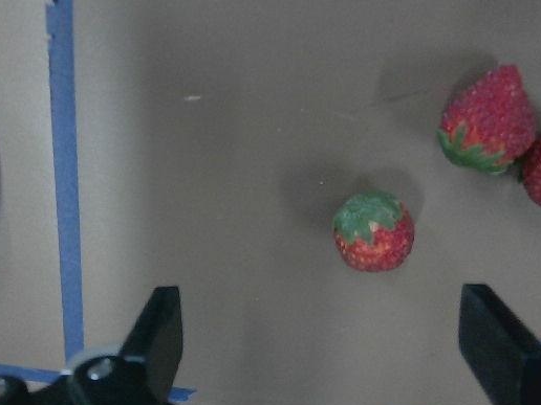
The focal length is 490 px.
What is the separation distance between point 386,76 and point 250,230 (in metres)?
0.09

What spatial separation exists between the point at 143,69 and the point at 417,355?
0.606ft

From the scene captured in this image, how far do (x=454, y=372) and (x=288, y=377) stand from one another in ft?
0.28

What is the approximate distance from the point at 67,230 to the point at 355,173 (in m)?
0.13

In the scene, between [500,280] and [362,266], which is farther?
[500,280]

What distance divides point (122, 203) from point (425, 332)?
0.504 feet

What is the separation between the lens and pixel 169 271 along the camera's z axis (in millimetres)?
227

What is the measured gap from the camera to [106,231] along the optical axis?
219 mm

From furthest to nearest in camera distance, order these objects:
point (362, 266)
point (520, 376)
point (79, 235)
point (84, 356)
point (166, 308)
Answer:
point (84, 356) → point (79, 235) → point (362, 266) → point (166, 308) → point (520, 376)

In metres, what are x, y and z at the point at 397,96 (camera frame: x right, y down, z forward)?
(0.049, -0.040, 0.184)

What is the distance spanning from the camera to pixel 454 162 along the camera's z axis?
178 mm

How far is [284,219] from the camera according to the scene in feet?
0.69

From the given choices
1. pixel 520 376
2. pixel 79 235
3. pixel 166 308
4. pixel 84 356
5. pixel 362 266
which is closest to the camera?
pixel 520 376

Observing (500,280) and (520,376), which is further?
(500,280)

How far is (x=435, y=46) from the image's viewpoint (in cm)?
17.5

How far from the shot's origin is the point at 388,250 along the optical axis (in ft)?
0.60

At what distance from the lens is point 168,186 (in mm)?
207

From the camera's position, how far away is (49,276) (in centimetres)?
23.2

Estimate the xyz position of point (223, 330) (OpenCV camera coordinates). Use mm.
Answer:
(-23, 62, 242)

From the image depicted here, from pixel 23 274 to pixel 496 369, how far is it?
0.20 meters

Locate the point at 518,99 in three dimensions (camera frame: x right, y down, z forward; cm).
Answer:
(8.4, -3.5, 16.3)

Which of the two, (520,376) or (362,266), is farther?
(362,266)

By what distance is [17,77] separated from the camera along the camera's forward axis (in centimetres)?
18.8
